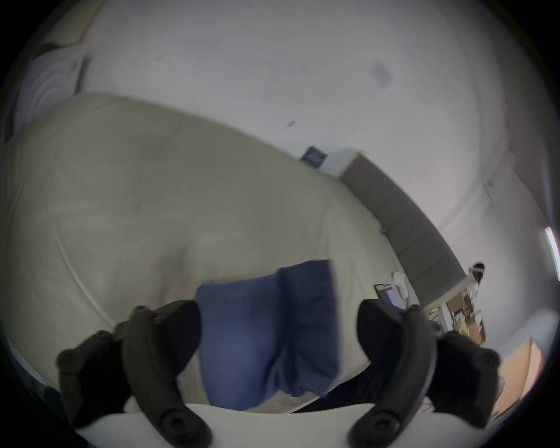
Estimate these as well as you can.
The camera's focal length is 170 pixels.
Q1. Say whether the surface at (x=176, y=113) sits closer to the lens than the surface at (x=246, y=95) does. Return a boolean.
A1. True

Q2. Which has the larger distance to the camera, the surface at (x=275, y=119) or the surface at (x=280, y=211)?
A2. The surface at (x=275, y=119)

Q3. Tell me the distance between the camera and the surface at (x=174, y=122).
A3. 0.507 m

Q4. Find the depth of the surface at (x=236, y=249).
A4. 0.281 m

